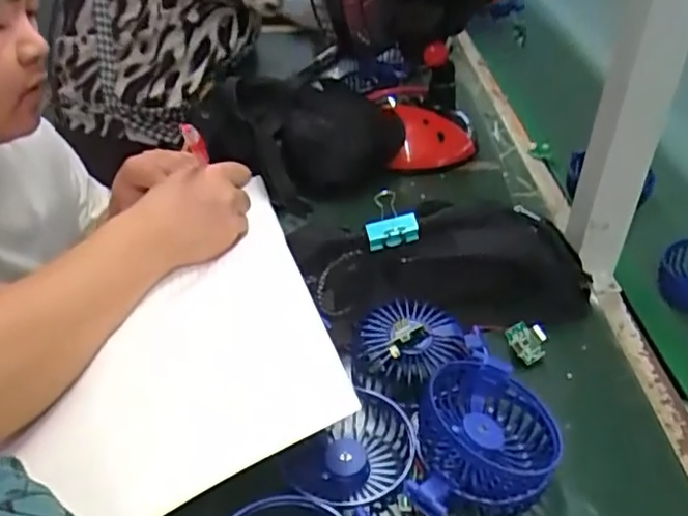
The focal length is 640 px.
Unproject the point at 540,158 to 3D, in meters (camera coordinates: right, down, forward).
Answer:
(0.228, -0.116, 0.744)

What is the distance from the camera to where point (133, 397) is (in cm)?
54.4

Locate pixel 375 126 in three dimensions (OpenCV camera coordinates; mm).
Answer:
(37, -153, 747)

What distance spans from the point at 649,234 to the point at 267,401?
362mm

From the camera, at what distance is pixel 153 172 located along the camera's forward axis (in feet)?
2.225

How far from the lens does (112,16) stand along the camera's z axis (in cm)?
95.6

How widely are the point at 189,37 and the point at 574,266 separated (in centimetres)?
68.9

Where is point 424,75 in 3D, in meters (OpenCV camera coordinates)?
(0.091, -0.207, 0.727)

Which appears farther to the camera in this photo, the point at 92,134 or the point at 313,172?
the point at 92,134

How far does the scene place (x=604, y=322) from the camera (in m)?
0.527

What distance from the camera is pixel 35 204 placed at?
0.764 meters

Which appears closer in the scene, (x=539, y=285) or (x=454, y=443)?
(x=454, y=443)

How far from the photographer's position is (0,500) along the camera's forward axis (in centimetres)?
29.8

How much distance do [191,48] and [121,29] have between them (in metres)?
0.104

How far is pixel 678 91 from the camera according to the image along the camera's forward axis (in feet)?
1.566

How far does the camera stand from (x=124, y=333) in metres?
0.578

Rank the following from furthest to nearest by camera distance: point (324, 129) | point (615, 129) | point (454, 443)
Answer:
point (324, 129) → point (615, 129) → point (454, 443)

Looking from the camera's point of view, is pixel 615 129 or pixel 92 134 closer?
pixel 615 129

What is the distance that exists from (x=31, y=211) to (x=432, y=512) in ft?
1.973

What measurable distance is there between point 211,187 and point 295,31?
1.976 ft

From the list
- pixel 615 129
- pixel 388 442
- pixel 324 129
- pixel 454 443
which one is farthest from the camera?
pixel 324 129

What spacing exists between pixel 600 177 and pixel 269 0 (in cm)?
60.9

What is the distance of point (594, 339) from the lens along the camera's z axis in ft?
1.691
